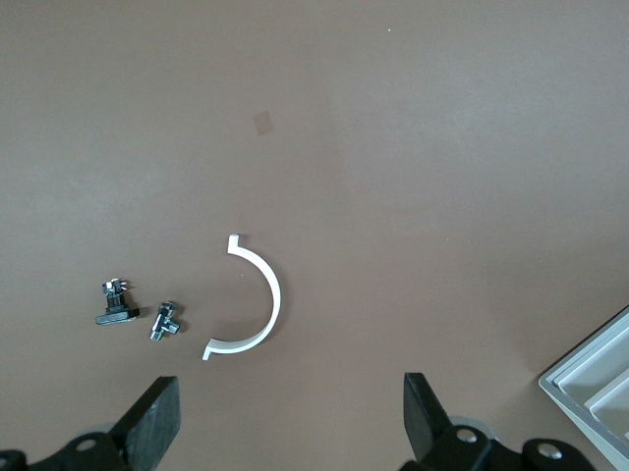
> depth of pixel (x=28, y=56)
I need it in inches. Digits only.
21.2
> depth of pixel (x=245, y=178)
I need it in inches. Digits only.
21.7
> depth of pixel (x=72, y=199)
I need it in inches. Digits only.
22.1
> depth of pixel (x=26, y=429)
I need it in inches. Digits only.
23.9
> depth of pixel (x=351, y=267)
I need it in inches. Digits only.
22.1
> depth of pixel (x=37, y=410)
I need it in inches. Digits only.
23.8
